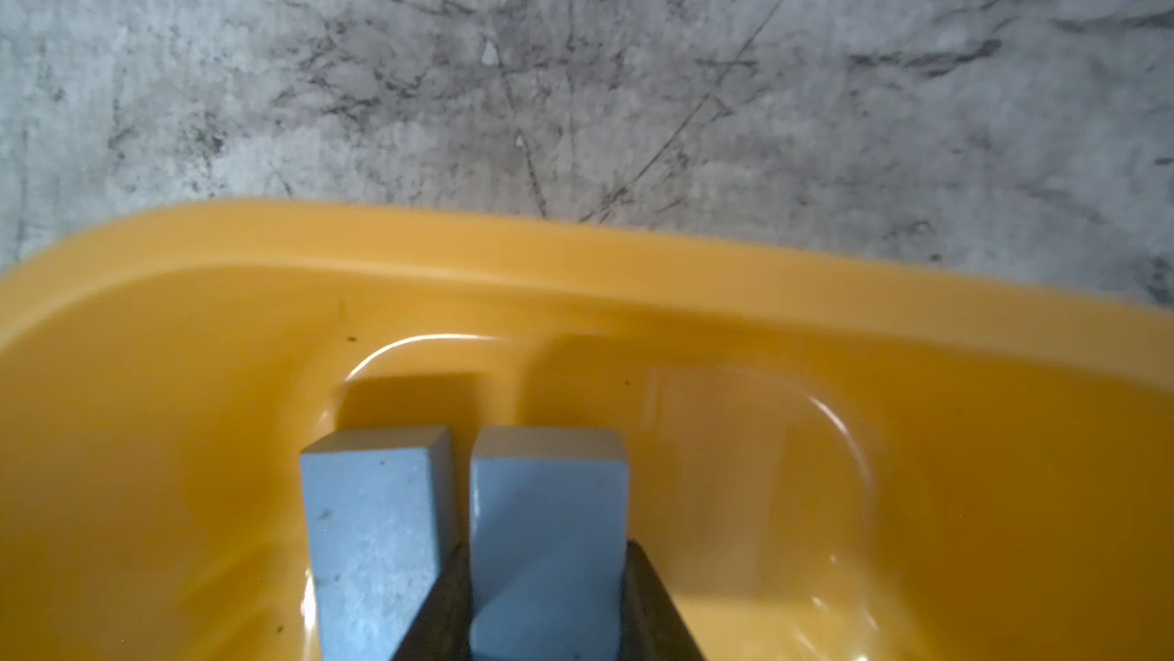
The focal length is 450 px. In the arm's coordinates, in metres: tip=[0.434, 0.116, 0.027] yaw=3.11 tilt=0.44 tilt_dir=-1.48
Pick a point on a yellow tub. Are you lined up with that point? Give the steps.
Yellow tub: pixel (921, 452)
Spot straight below the gripper: (550, 573)
Error right in the picture ≈ 0.075 m
Error up in the picture ≈ 0.025 m
Picture right, in the arm's axes = (cos(yaw), sin(yaw)) = (cos(3.11), sin(3.11)) = (-1.000, 0.032)
Picture up, in the arm's axes = (-sin(yaw), cos(yaw)) = (-0.032, -1.000)
Move = error right × picture right + error up × picture up = 0.075 × (-1.000, 0.032) + 0.025 × (-0.032, -1.000) = (-0.076, -0.023) m
Goal = tip + move = (0.434, 0.116) + (-0.076, -0.023) = (0.358, 0.093) m
Length of the move = √((-0.076)² + (-0.023)²) = 0.079 m
Lined up (within 0.02 m)? 0.079 ≥ 0.02, so no
